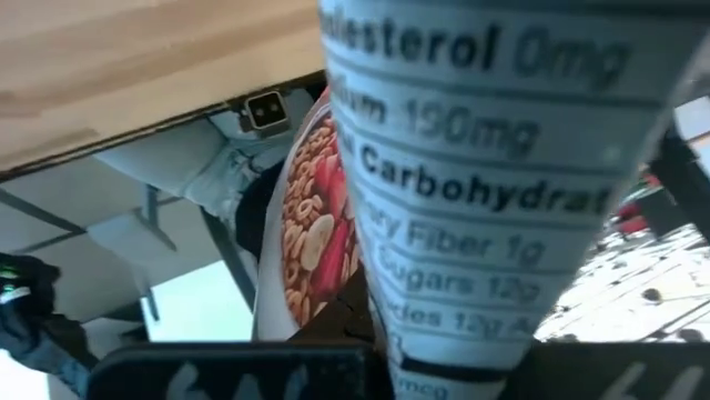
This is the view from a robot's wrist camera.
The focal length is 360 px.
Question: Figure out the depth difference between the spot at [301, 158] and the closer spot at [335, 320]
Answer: 4.0 in more distance.

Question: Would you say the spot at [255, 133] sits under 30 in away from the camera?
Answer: yes

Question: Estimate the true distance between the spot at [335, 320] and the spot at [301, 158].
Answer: Best guess: 4.4 in.

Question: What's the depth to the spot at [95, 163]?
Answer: Somewhere near 18.6 in.

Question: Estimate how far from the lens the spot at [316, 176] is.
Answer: It's roughly 5.9 in from the lens.

